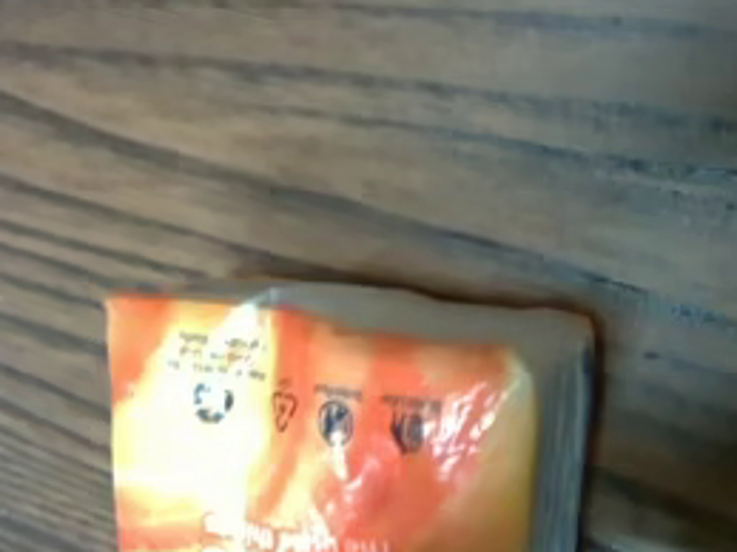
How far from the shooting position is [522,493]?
0.301 ft

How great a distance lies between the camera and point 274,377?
0.101 meters

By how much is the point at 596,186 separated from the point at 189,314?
0.048m

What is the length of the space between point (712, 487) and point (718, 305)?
21mm

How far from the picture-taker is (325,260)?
12.2 centimetres

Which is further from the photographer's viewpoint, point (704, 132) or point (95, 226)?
point (95, 226)

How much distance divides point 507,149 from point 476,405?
3.3cm

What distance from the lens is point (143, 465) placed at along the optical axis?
111mm

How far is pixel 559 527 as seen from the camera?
0.332 ft

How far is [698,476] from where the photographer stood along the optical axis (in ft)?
0.338

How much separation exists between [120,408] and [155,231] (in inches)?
1.21

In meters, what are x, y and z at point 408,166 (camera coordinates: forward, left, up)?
(0.114, -0.005, 0.013)

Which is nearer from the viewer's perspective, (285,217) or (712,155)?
(712,155)

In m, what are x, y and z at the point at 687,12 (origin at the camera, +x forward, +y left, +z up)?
(0.098, -0.034, 0.028)

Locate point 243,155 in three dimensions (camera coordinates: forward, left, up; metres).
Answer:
(0.125, 0.016, 0.016)

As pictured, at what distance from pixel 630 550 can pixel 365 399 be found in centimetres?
4.0

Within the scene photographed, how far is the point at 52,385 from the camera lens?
0.146m

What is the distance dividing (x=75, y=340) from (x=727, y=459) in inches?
3.73

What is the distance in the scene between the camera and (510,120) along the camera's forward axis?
108mm

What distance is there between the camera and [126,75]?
13.1 centimetres

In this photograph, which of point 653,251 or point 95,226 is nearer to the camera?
point 653,251
